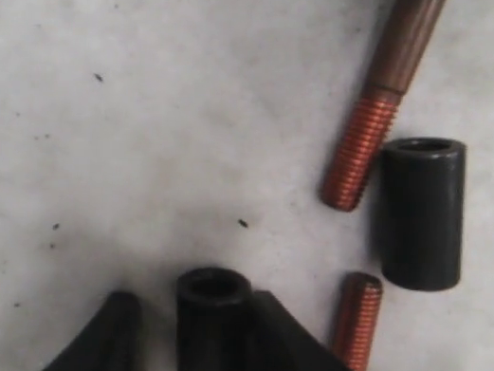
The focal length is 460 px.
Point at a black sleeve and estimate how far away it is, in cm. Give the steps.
Location: (211, 354)
Opposite edges: (176, 346), (246, 345)
Size in pixels = √((246 − 176)² + (346 − 345)²) = 70 px
True size ≈ 1.7 cm
Depth = focal length × true size / size in pixels = 460 × 1.7 / 70 = 11.2 cm
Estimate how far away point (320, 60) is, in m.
0.103
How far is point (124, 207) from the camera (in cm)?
10.8
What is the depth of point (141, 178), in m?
0.106
